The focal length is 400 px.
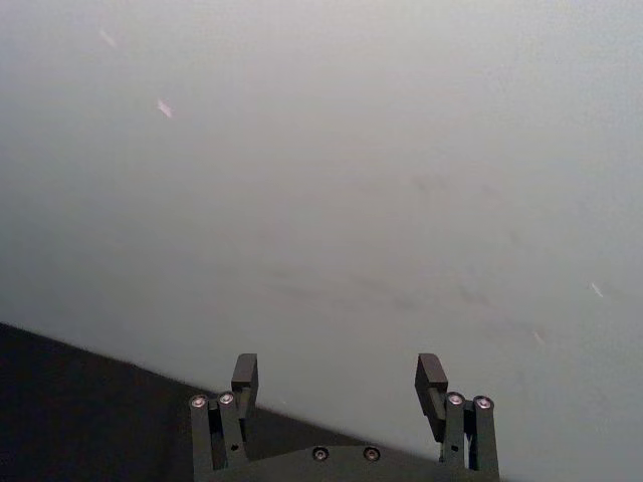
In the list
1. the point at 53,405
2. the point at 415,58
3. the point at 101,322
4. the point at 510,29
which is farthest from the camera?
the point at 101,322

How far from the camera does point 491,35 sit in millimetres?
306

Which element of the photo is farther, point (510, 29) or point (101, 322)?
point (101, 322)

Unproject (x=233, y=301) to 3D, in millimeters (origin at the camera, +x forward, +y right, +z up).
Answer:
(478, -103, -73)

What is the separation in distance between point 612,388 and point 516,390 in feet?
0.242

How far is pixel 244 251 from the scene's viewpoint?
45.4 cm

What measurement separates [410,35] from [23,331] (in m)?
0.754

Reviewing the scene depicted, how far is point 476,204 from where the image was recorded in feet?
1.118

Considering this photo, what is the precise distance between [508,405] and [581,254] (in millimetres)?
157

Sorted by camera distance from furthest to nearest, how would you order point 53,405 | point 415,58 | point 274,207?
point 53,405, point 274,207, point 415,58

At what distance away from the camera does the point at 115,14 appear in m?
0.453

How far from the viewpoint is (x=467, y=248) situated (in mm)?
353

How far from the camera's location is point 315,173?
39.5 centimetres

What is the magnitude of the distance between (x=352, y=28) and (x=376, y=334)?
0.964ft

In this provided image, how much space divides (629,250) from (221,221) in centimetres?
38.6

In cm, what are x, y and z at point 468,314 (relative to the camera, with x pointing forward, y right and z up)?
(36.7, 13.9, -6.8)

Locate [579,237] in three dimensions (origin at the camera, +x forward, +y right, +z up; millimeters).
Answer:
(315, 209, 3)

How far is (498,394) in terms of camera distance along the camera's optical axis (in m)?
0.373

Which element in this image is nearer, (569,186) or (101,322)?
(569,186)

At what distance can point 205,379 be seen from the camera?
0.528 metres

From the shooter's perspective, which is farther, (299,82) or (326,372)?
(326,372)

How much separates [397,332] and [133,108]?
401 mm

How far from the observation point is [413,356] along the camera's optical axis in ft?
1.308
